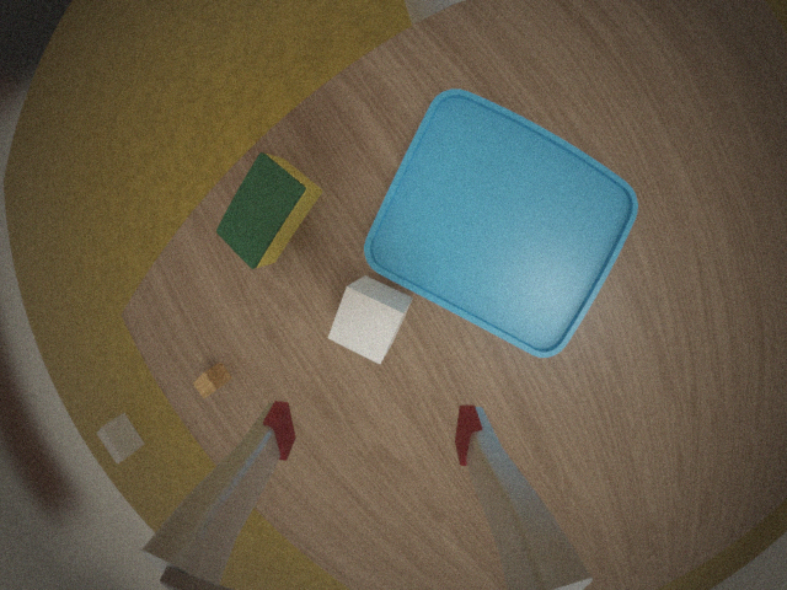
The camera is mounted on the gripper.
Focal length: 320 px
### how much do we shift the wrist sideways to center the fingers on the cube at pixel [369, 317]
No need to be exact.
Roughly 1cm to the left.

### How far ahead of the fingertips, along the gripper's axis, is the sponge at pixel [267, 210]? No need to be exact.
Looks like 15cm.

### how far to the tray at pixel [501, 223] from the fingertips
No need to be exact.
19cm in a straight line.

